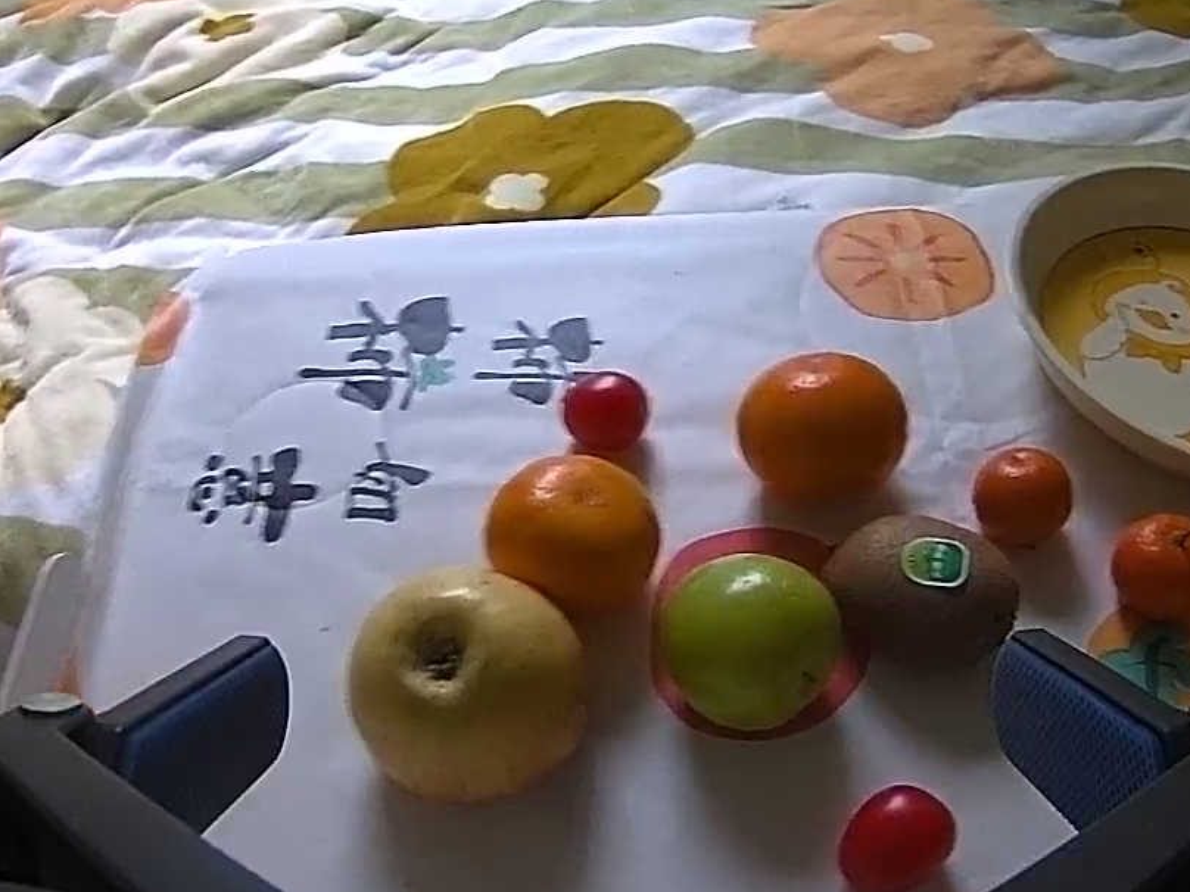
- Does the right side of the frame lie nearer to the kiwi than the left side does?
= yes
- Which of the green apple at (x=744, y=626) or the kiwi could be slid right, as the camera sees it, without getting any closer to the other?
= the kiwi
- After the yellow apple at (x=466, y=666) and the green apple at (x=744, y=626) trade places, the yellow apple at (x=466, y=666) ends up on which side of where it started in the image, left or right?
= right
